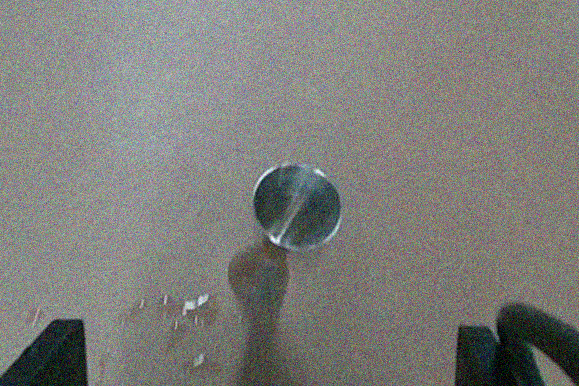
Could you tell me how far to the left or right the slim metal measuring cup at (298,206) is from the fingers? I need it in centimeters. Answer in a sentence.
The off-center distance of the slim metal measuring cup at (298,206) from the gripper centerline is 0.3 cm to the right.
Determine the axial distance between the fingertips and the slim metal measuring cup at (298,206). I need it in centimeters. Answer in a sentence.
The slim metal measuring cup at (298,206) lies ahead of the gripper tips, along the gripper axis, by 17.8 cm.
